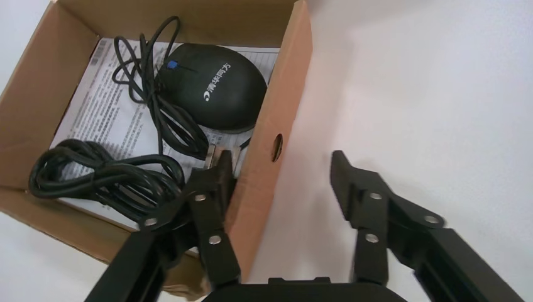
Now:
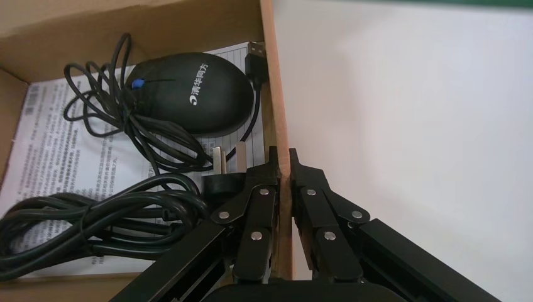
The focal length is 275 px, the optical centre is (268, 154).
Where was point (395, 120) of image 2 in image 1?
[418, 87]
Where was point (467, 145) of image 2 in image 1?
[510, 107]
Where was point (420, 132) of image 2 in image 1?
[449, 98]
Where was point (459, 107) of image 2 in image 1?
[494, 65]
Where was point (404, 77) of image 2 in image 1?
[424, 37]
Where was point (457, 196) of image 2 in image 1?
[503, 168]
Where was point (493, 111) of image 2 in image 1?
out of view
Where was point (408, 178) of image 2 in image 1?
[440, 152]
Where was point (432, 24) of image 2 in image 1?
out of view
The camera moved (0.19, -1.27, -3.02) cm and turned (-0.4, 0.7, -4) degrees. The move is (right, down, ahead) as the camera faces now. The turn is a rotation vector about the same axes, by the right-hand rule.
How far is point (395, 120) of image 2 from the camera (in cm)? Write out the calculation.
Match in image 1: (418, 87)
Lens distortion: small
Without the rotation = (418, 87) rotated by (0.4, -0.7, 4) degrees = (418, 96)
Parallax in y = 96 - 120 = -24 px
Pixels from centre = 96 - 154 = -58 px
Depth = (focal length * move down - pixels from centre * move ahead) / parallax = (275 * (-1.27) - (-58) * (-3.02)) / (-24) = (-349.25 - 175.16) / (-24) = -524.41 / (-24) = 21.9 cm
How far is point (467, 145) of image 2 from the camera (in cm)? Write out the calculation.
Match in image 1: (510, 107)
Lens distortion: small
Without the rotation = (510, 107) rotated by (0.4, -0.7, 4) degrees = (507, 122)
Parallax in x = 507 - 467 = 40 px
Pixels from centre = 507 - 268 = 239 px
Depth = (focal length * move right - pixels from centre * move ahead) / parallax = (275 * 0.19 - 239 * (-3.02)) / 40 = (52.25 - (-721.78)) / 40 = 774.03 / 40 = 19.4 cm
